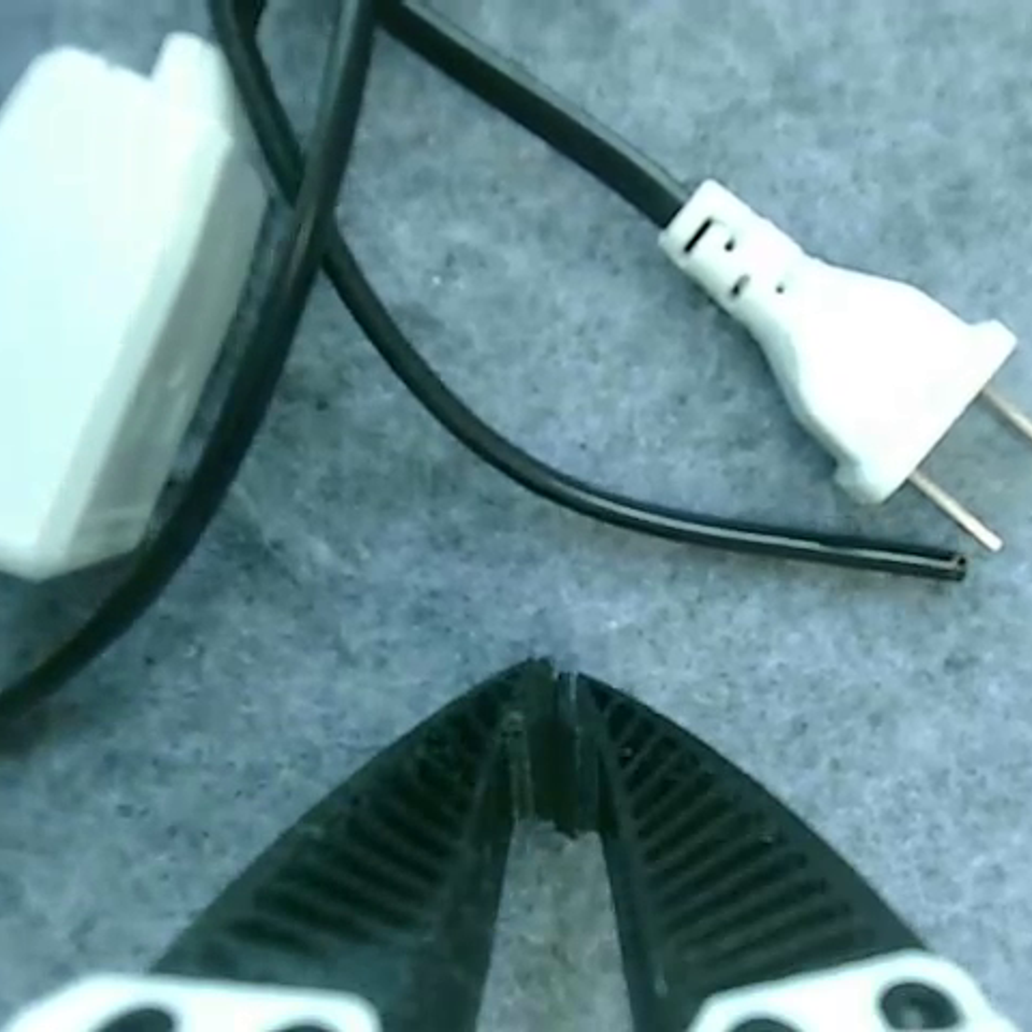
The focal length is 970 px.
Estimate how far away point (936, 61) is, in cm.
12.9
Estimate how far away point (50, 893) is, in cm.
13.5
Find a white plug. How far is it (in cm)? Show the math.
Location: (878, 366)
Endpoints: (821, 441), (898, 283)
Size in the image = √((898 - 821)² + (441 - 283)²) = 176 px
Actual size ≈ 2.2 cm
Distance = focal length × actual size / size in the image = 970 × 2.2 / 176 = 12.1 cm
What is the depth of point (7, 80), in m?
0.123
